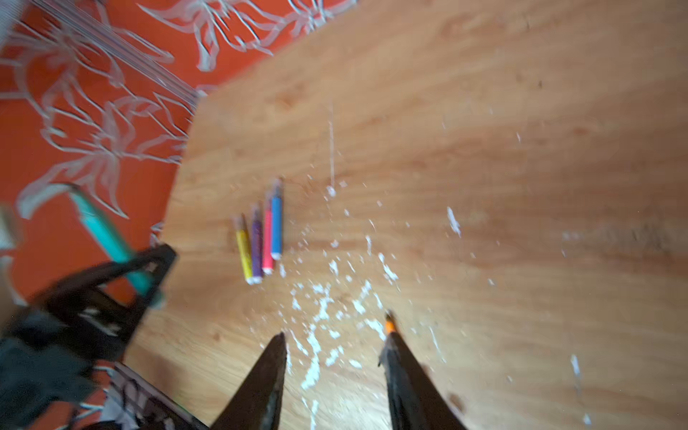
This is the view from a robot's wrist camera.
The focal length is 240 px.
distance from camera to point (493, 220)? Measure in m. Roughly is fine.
0.24 m.
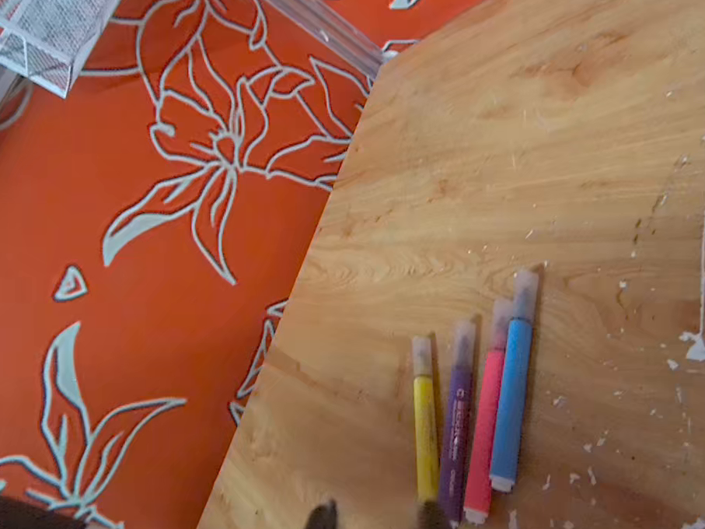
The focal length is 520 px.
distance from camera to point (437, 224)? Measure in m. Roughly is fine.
0.50 m.
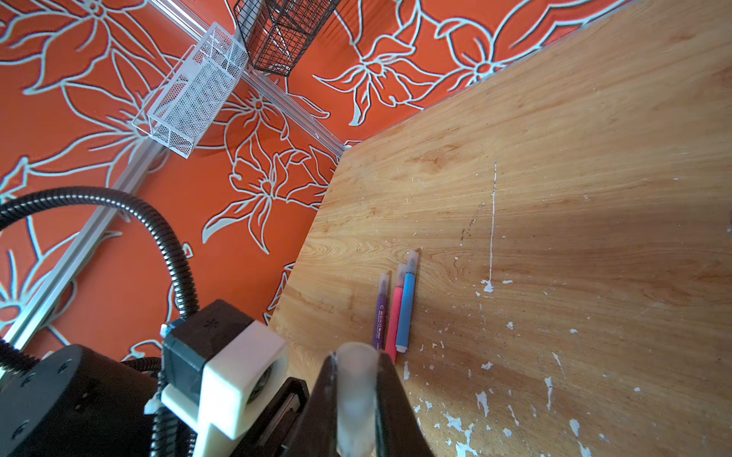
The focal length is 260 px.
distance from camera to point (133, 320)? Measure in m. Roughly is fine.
0.57 m.
